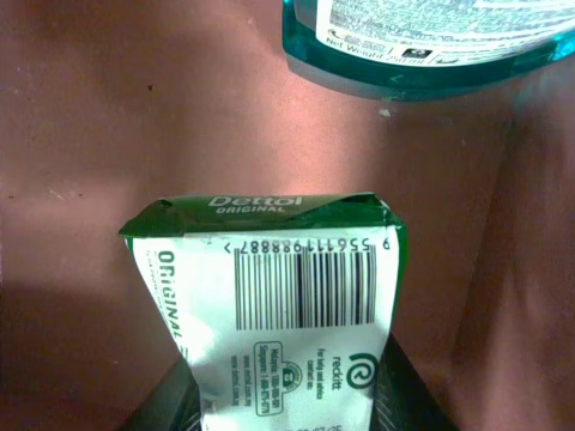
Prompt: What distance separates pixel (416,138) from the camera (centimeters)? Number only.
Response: 14.0

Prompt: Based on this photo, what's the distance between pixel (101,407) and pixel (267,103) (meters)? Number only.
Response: 0.146

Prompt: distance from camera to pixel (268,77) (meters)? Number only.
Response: 0.138

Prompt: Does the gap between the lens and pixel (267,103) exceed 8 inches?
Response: No

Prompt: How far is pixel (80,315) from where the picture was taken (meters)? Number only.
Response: 0.158

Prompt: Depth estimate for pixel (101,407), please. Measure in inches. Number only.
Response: 6.4

